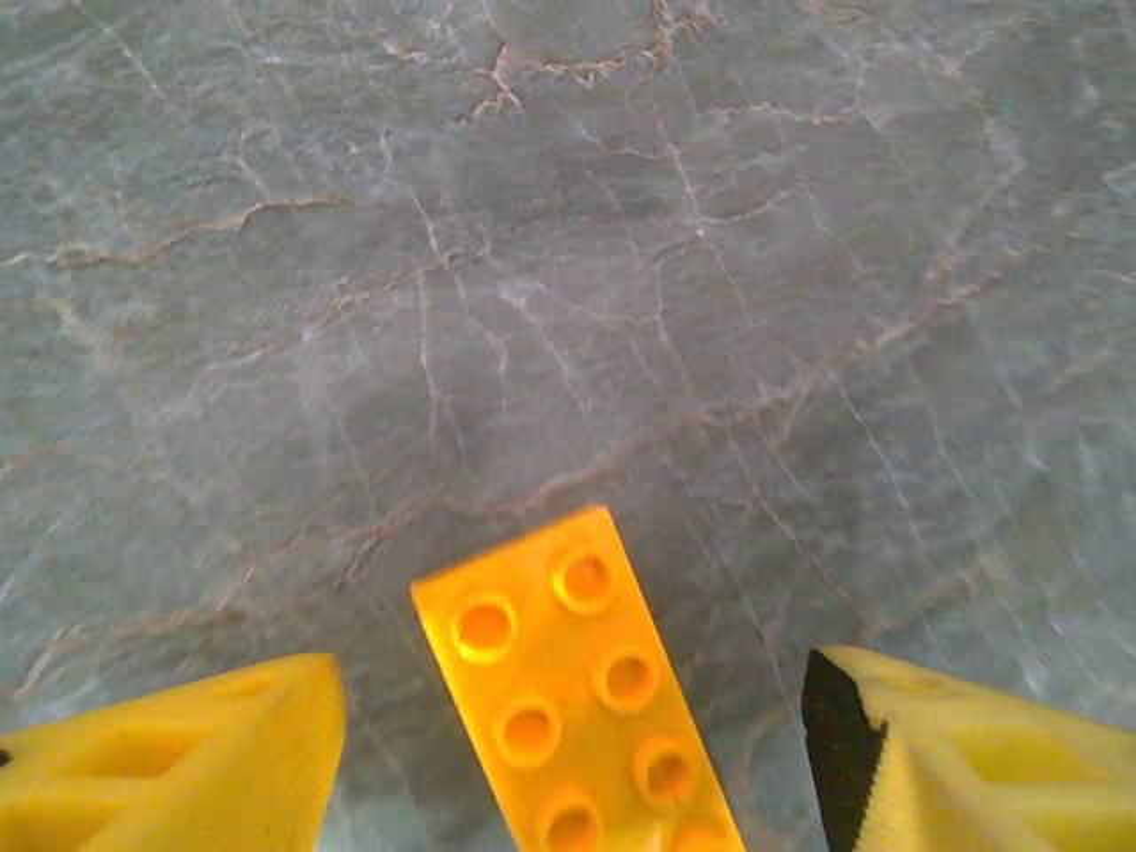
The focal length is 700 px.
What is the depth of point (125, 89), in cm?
10.3
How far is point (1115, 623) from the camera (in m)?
0.140
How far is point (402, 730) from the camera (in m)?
0.107
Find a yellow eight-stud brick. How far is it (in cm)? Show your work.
Position in the image: (551, 677)
Edge pixels: (477, 755), (675, 675)
Size in the image = √((675 - 477)² + (755 - 675)²) = 214 px
True size ≈ 3.2 cm
Distance from the camera = focal length · true size / size in the image = 700 · 3.2 / 214 = 10.5 cm
